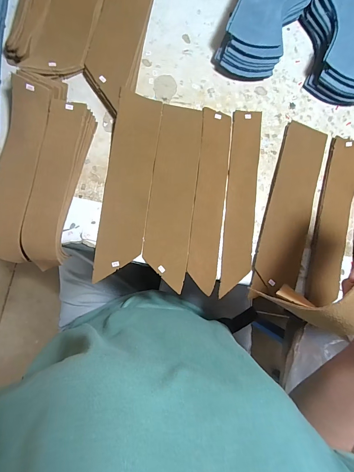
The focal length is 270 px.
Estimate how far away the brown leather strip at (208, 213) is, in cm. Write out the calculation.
Edges: (218, 112), (200, 289)
True size ≈ 22.6 cm
Size in pixels = √((218 - 200)² + (289 - 112)²) = 178 px
Depth = focal length × true size / size in pixels = 270 × 22.6 / 178 = 34.3 cm
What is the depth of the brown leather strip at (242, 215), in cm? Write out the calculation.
Edges: (247, 111), (234, 286)
True size ≈ 22.5 cm
Size in pixels = √((247 - 234)² + (286 - 111)²) = 175 px
Depth = focal length × true size / size in pixels = 270 × 22.5 / 175 = 34.7 cm
